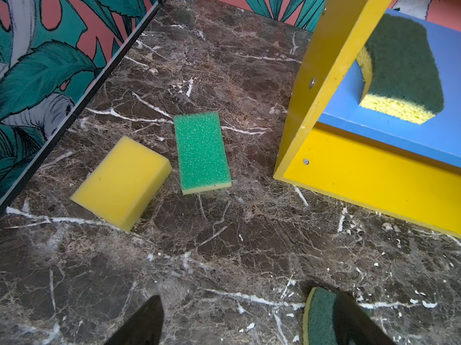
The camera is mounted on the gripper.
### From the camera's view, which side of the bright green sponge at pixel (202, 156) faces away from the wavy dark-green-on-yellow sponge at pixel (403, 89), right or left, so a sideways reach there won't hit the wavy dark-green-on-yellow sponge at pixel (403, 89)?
left

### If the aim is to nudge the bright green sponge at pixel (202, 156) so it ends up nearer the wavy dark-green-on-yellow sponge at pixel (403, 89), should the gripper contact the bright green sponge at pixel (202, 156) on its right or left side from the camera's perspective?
left

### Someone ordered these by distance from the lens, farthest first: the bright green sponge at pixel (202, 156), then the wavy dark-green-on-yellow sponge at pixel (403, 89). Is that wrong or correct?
correct

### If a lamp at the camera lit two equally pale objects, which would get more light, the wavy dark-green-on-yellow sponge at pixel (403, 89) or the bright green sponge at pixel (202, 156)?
the wavy dark-green-on-yellow sponge

